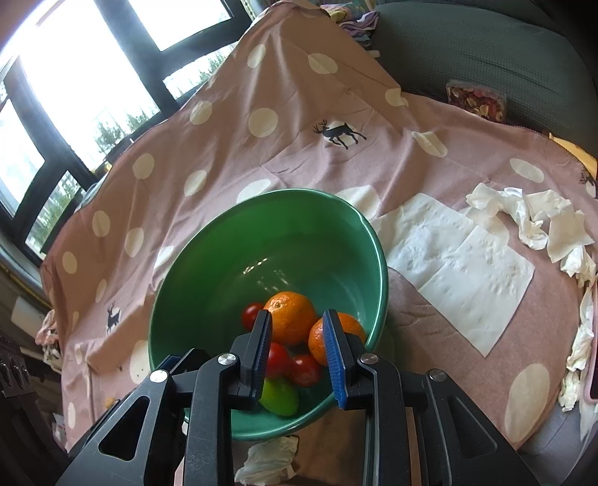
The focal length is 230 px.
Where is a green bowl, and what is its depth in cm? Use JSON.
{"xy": [306, 242], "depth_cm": 23.8}
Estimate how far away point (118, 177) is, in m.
0.449
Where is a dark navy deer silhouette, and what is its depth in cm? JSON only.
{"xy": [331, 134], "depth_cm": 38.6}
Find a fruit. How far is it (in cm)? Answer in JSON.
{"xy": [291, 309], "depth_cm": 17.8}
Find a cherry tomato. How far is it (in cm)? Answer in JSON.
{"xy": [306, 370], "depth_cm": 15.7}
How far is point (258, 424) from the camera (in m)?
0.139
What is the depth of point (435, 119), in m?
0.346
